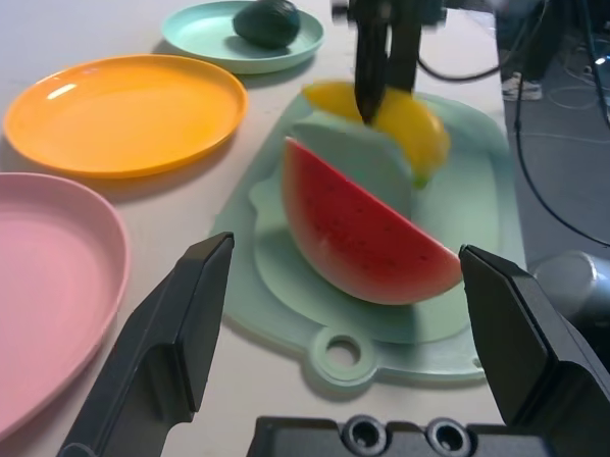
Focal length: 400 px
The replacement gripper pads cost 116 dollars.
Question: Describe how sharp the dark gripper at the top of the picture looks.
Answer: The dark gripper at the top looks blurry.

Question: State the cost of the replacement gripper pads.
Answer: The replacement gripper pads cost 116 dollars.

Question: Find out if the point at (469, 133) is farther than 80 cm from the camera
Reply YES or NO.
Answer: NO

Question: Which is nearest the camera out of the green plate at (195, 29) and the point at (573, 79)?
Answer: green plate at (195, 29)

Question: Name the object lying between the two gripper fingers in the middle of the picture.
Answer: It is a slice of watermelon, probably a toy one.

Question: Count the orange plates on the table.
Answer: There is one orange plate on the table.

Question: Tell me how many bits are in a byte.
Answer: There are eight bits in a byte.

